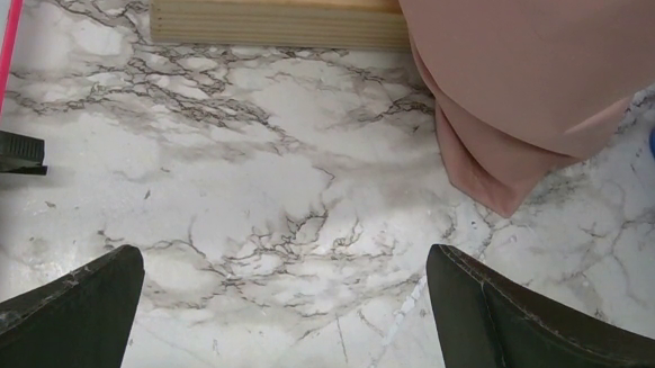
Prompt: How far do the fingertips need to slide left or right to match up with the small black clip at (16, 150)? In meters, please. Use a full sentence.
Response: The lateral shift required before the jaws line up with the small black clip at (16, 150) is 0.142 meters to the left.

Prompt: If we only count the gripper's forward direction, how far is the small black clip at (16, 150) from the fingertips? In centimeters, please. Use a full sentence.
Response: Looking down the gripper's axis, the fingertips are behind the small black clip at (16, 150) by 9.6 centimeters.

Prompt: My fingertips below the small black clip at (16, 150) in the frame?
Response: Yes.

